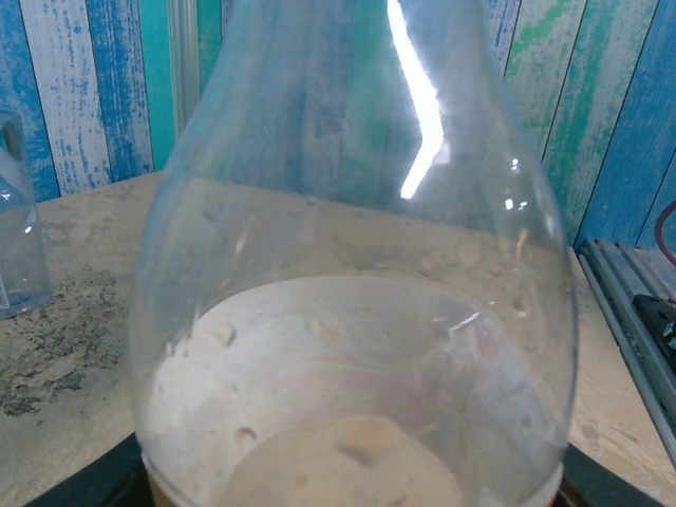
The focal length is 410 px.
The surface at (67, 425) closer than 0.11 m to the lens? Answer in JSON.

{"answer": false}

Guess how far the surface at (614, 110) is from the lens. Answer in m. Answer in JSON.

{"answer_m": 0.566}

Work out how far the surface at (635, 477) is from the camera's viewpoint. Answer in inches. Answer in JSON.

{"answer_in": 9.6}

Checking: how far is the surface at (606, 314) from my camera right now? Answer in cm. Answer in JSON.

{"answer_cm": 43.5}

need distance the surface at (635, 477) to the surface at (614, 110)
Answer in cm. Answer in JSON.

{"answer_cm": 50.5}

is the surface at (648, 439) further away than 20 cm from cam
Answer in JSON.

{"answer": true}

